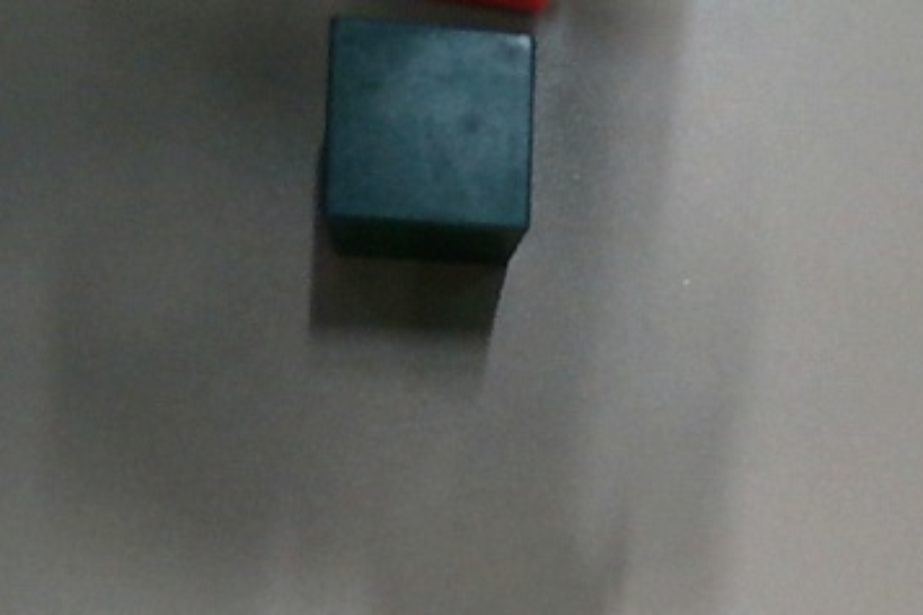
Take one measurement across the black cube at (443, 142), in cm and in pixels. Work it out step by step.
Actual span ~ 3.4 cm
Opposite edges: (326, 134), (532, 149)
Apparent span = sqrt((532 - 326)**2 + (149 - 134)**2) = 207 px
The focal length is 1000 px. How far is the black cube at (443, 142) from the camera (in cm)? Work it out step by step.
Depth = focal length * actual span / apparent span = 1000 * 3.4 / 207 = 16.4 cm
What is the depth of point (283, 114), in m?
0.20
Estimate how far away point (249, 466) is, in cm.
19.2
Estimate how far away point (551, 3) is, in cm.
20.7
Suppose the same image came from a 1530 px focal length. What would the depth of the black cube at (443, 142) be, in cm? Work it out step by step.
Depth = focal length * actual span / apparent span = 1530 * 3.4 / 207 = 25.1 cm
